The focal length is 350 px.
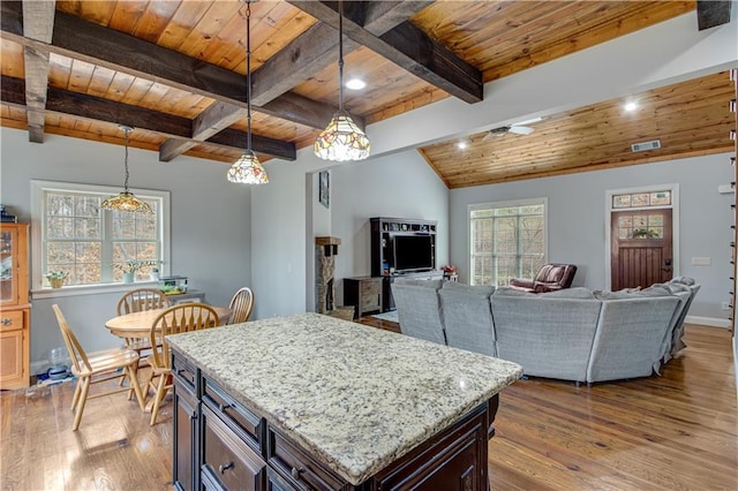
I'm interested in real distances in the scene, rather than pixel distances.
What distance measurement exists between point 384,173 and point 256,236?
3.07m

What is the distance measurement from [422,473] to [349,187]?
607 centimetres

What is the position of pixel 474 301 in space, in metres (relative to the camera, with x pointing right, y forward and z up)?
(1.12, 3.71, -0.59)

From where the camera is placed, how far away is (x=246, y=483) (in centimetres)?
128

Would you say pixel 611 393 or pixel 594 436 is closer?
pixel 594 436

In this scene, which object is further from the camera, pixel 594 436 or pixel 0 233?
pixel 0 233

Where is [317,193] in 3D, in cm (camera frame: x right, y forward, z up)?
(-88, 600, 90)

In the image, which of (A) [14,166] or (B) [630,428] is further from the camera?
(A) [14,166]

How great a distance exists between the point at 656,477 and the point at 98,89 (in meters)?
5.14

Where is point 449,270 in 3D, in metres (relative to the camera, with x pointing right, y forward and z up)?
(1.95, 8.48, -0.60)

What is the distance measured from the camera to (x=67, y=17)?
2084 mm

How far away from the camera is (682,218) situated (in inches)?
232

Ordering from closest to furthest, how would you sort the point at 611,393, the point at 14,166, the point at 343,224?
the point at 611,393 < the point at 14,166 < the point at 343,224

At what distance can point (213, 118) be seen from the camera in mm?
3502

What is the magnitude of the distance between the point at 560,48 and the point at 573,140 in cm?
436

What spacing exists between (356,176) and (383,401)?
6079mm

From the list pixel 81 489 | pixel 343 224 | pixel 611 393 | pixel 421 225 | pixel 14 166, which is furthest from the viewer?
pixel 421 225

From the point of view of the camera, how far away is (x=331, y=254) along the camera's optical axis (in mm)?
5801

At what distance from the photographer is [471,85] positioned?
9.39ft

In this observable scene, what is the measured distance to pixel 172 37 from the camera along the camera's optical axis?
2.37 m

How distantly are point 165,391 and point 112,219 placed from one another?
2.98 metres

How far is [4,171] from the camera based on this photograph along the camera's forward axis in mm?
3920

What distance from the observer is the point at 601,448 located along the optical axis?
7.82ft
